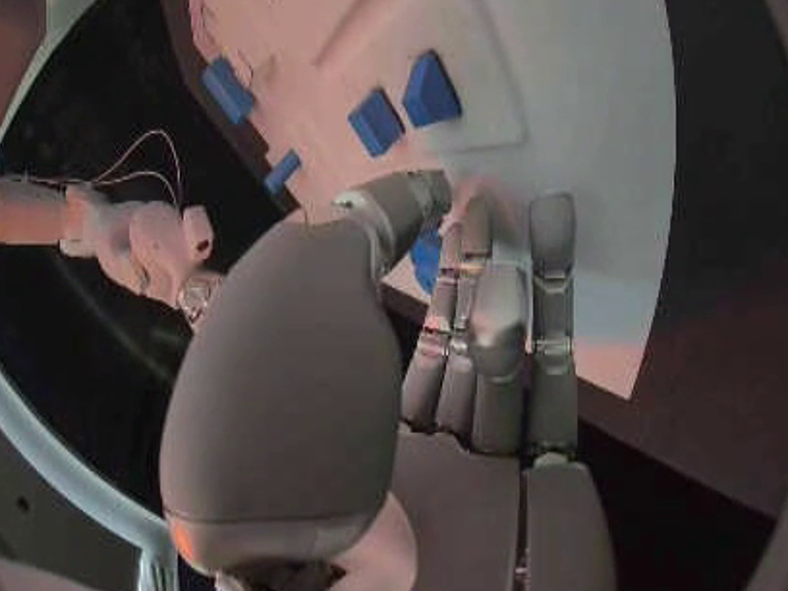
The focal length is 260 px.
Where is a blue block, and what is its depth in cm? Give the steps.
Position in the image: (429, 95)
Endpoints: (413, 65), (441, 121)
Apparent size = √((441 − 413)² + (121 − 65)²) = 63 px
Real size ≈ 2.0 cm
Distance from the camera = focal length × real size ÷ apparent size = 260 × 2.0 ÷ 63 = 8.3 cm
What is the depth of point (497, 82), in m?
0.075
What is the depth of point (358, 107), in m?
0.112
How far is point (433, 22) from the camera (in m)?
0.074
